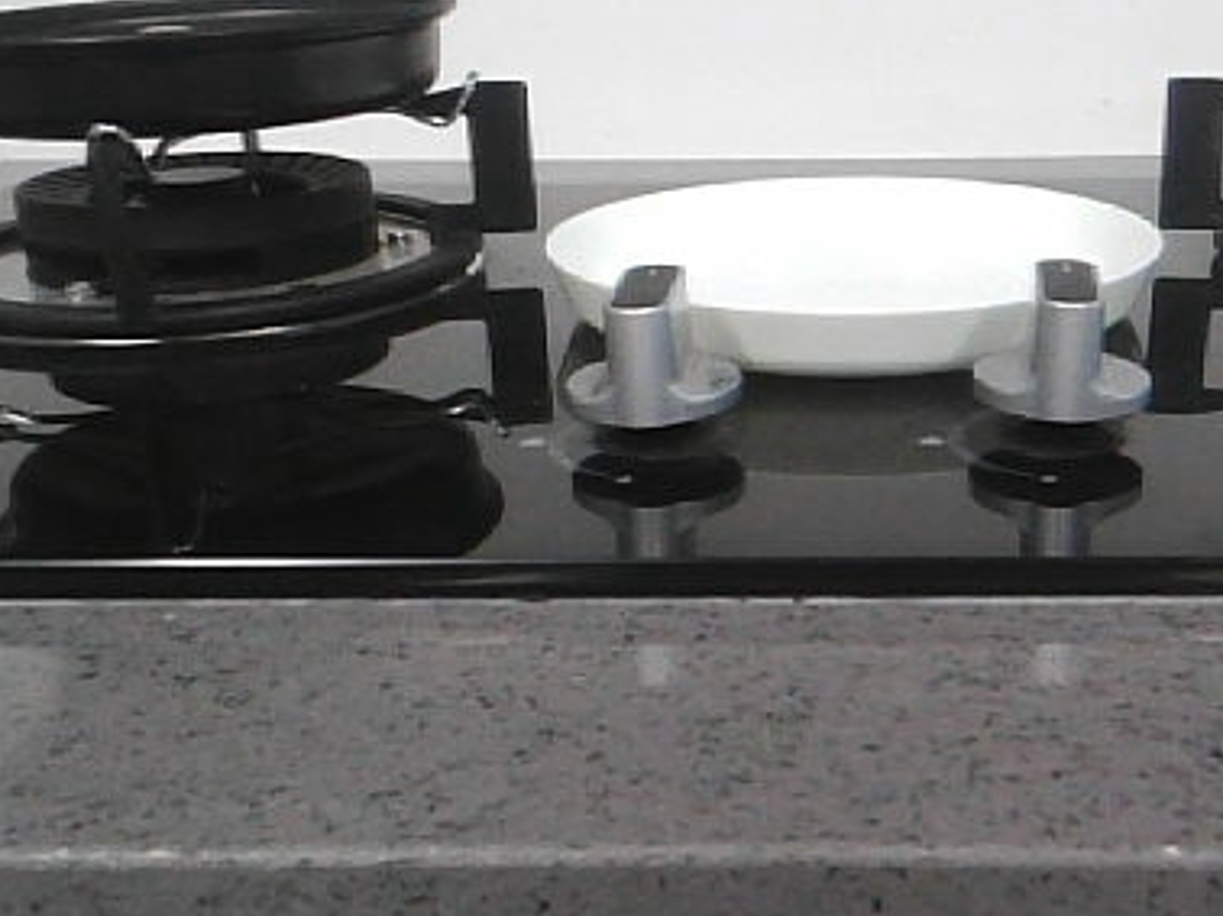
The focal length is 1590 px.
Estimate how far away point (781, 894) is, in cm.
23.5
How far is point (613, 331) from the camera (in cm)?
34.7
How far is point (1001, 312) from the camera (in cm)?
40.2
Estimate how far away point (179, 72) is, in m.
0.428
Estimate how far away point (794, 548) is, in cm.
86.9
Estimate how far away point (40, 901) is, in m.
0.237
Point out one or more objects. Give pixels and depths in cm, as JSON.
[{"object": "black frying pan", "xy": [237, 63], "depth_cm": 43.2}, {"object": "black glass gas cooktop", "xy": [655, 474], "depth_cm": 36.0}]
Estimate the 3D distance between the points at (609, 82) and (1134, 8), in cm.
25.4
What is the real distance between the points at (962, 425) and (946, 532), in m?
0.449
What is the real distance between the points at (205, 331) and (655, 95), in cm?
37.7
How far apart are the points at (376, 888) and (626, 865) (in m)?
0.037
